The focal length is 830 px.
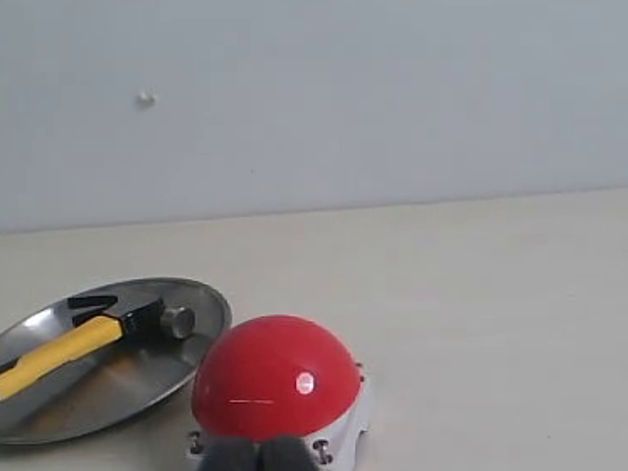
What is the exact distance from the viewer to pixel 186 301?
628mm

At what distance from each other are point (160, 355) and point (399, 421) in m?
0.196

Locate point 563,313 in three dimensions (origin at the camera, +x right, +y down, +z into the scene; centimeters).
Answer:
(15.4, 4.9, 53.0)

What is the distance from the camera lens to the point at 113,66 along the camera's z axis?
29.82 inches

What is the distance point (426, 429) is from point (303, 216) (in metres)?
0.343

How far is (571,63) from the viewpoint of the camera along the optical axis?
2.101ft

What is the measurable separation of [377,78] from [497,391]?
31.0 cm

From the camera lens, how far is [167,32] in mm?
724

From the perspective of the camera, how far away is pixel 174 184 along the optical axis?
2.638 feet

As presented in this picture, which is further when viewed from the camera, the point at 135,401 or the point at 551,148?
the point at 551,148

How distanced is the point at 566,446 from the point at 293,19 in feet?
1.347

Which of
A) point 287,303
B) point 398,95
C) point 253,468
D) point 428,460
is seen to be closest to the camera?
point 253,468

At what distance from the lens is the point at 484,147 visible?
693mm

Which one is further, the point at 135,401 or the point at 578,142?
the point at 578,142

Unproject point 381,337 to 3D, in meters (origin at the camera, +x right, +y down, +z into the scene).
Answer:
(0.044, 0.067, 0.549)

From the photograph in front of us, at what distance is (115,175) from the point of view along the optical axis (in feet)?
2.690

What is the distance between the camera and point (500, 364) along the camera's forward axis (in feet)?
1.624

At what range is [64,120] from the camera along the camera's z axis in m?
0.804

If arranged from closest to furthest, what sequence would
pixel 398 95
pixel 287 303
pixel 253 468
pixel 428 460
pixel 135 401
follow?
pixel 253 468, pixel 428 460, pixel 135 401, pixel 287 303, pixel 398 95

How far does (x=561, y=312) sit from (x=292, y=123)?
30.3 cm

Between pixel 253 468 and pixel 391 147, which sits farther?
pixel 391 147

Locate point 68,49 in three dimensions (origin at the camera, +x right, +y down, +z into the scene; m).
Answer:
(-0.228, -0.172, 0.763)

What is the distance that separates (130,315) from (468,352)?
0.779 feet
